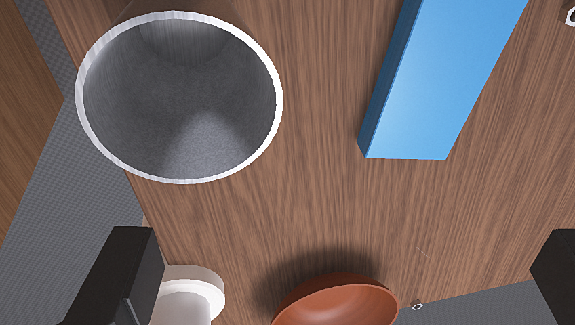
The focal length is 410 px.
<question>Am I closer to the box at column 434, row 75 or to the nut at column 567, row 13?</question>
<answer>the box</answer>
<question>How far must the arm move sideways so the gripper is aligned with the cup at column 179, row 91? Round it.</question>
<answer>left: 8cm</answer>
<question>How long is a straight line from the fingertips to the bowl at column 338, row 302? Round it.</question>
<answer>about 41cm</answer>
